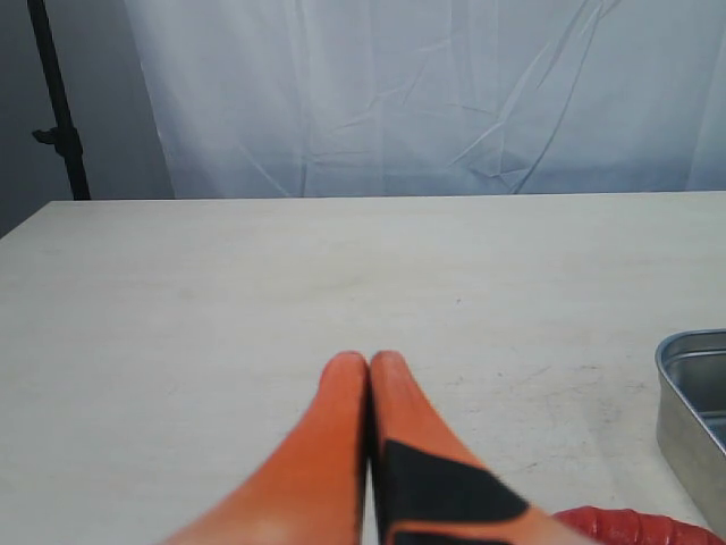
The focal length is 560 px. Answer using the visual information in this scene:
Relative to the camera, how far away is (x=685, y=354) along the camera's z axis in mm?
343

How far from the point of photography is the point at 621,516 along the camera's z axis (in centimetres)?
27.4

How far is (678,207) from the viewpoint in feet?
2.142

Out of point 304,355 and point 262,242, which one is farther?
point 262,242

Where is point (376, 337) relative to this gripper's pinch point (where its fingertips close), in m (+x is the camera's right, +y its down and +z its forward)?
(0.010, 0.042, 0.331)

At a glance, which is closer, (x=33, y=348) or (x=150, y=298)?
(x=33, y=348)

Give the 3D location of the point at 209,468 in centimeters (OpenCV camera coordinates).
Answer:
(-9.3, 13.5, 34.3)

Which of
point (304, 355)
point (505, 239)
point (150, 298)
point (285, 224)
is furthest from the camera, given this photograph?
point (285, 224)

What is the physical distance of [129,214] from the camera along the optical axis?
2.230 feet

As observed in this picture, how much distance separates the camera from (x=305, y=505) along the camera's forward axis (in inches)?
2.58

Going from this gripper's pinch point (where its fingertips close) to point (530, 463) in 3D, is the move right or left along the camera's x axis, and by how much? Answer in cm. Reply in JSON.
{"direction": "right", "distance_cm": 10.0}

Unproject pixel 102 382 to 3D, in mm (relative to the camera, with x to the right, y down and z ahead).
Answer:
(-190, 99, 414)

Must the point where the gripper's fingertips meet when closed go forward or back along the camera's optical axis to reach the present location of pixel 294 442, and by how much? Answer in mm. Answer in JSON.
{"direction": "back", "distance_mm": 38}

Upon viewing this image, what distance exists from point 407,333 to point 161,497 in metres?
0.213

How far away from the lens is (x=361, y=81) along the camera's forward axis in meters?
0.695

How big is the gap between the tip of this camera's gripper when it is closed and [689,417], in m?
0.251

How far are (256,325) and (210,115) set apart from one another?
0.353 metres

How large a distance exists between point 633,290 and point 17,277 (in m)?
0.581

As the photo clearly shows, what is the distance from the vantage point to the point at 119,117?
71.7 cm

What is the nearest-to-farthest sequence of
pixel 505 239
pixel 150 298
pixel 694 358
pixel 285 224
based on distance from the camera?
pixel 694 358, pixel 150 298, pixel 505 239, pixel 285 224

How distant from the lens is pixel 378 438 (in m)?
0.092

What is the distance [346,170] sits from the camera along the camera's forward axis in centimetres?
75.0

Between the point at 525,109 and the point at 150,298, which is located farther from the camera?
the point at 525,109

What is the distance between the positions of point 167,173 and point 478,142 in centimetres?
41.6

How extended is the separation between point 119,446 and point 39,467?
1.83 inches

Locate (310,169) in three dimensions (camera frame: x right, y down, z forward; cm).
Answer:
(-6.9, -10.3, 74.9)

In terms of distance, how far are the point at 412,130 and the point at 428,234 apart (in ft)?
0.594
